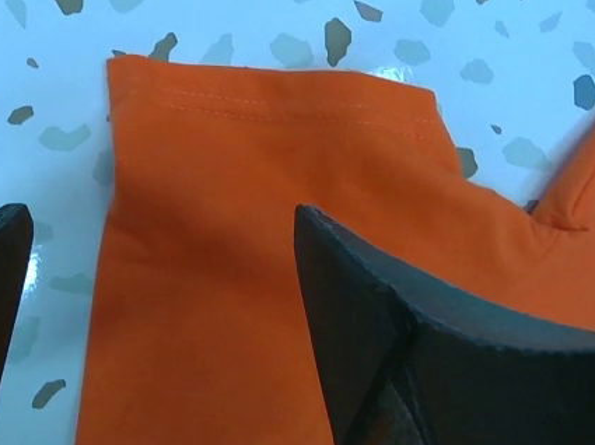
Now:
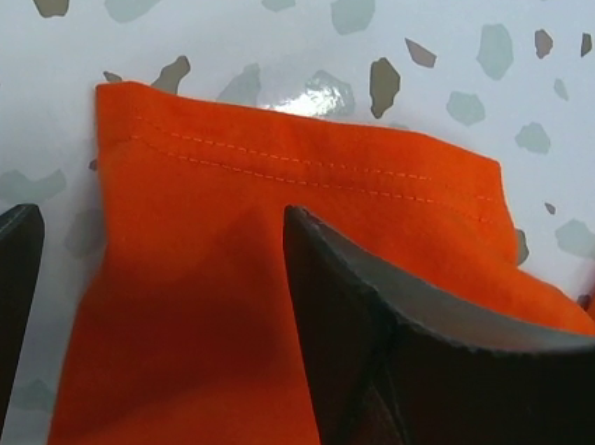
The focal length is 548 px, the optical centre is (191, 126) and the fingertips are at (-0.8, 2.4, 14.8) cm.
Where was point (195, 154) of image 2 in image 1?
[182, 104]
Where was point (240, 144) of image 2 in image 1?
[217, 94]
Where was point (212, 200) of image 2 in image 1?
[195, 135]
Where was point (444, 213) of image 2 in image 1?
[385, 134]
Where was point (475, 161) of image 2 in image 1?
[411, 91]
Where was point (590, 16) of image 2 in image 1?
out of view
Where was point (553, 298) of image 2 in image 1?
[486, 196]
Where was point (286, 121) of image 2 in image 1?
[253, 73]
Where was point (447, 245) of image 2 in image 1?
[383, 157]
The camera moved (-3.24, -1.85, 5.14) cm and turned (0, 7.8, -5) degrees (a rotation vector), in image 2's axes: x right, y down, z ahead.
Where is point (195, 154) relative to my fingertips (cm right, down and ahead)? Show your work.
Match in image 1: (182, 104)
Lens distortion: small
With the camera's turn undone = (182, 104) rotated by (0, -7.8, 5) degrees = (109, 100)
Shift in x = 109 − 195 = -86 px
Pixels from centre = 109 − 191 = -82 px
Depth = (focal length × move right − pixels from centre × move ahead) / shift = (548 × (-3.24) − (-82) × 5.14) / (-86) = (-1775.52 − (-421.48)) / (-86) = -1354.04 / (-86) = 15.7 cm
Right of the camera = (x − centre x) × depth / focal length = (195 − 191) × 15.7 / 548 = 0.1 cm
Down from the camera = (y − centre y) × depth / focal length = (154 − 126) × 15.7 / 548 = 0.8 cm
From the fingertips = (right, down, depth) − fingertips = (0.1, 0.8, 15.7) − (-0.8, 2.4, 14.8) = (0.9, -1.6, 0.9) cm
Between the fingers? no
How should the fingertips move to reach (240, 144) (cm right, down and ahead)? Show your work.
Match in image 1: (217, 94)
Lens distortion: small
With the camera's turn undone = (217, 94) rotated by (0, -7.8, 5) degrees = (145, 93)
Shift in x = 145 − 240 = -95 px
Pixels from centre = 145 − 191 = -46 px
Depth = (focal length × move right − pixels from centre × move ahead) / shift = (548 × (-3.24) − (-46) × 5.14) / (-95) = (-1775.52 − (-236.44)) / (-95) = -1539.08 / (-95) = 16.2 cm
Right of the camera = (x − centre x) × depth / focal length = (240 − 191) × 16.2 / 548 = 1.4 cm
Down from the camera = (y − centre y) × depth / focal length = (144 − 126) × 16.2 / 548 = 0.5 cm
From the fingertips = (right, down, depth) − fingertips = (1.4, 0.5, 16.2) − (-0.8, 2.4, 14.8) = (2.2, -1.9, 1.4) cm
Between the fingers? no
